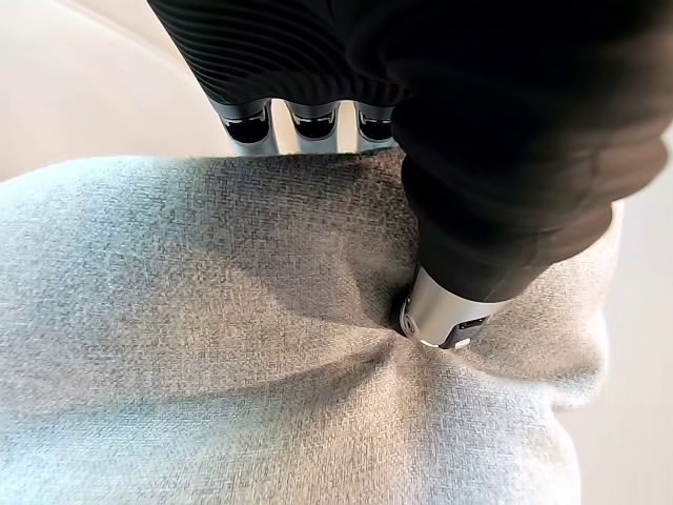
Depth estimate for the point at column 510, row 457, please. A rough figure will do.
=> 106 millimeters.
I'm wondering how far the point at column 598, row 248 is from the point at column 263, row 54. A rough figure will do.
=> 117 millimeters.
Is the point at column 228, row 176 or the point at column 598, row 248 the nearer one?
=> The point at column 228, row 176.
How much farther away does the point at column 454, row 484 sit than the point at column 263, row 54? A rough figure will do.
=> 27 millimeters.
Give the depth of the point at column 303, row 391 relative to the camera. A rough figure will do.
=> 100 millimeters.
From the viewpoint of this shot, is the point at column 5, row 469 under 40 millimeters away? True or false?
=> False.
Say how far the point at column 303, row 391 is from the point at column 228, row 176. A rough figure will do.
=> 65 millimeters.
